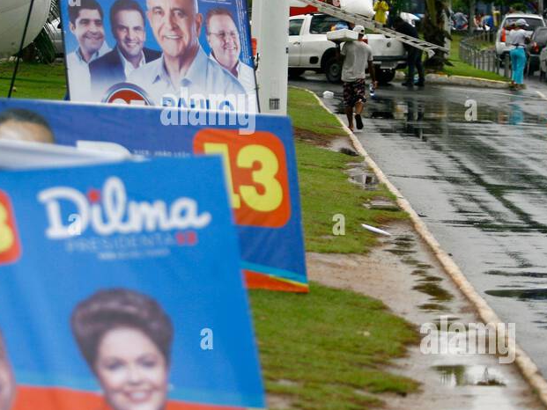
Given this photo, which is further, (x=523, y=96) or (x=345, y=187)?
(x=523, y=96)

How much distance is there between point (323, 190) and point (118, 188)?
12.2m

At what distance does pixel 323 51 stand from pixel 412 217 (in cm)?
2386

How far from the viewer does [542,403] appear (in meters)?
8.73

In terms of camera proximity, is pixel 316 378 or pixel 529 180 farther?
pixel 529 180

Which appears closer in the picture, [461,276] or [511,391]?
[511,391]

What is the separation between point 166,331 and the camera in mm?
6290

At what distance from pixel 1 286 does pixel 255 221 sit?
17.5ft

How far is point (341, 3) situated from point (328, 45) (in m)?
4.47

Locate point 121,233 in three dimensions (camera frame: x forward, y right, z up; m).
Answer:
(6.30, -0.62, -0.12)

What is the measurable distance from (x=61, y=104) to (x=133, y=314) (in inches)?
179

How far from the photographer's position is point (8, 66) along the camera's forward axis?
32427mm

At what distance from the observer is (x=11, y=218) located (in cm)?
624

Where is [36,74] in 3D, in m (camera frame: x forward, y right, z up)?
(31.30, -4.85, 2.67)

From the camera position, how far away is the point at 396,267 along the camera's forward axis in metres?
13.7

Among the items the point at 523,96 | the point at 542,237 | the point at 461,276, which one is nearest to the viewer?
the point at 461,276

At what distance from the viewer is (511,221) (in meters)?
17.1

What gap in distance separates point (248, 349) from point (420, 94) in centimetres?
3087

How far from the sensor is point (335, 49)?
40.1 m

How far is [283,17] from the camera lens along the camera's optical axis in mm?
18564

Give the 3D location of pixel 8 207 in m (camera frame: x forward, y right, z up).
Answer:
(6.24, -1.08, -0.01)

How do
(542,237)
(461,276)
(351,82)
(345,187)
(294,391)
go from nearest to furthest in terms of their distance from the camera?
(294,391) < (461,276) < (542,237) < (345,187) < (351,82)

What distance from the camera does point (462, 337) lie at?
420 inches
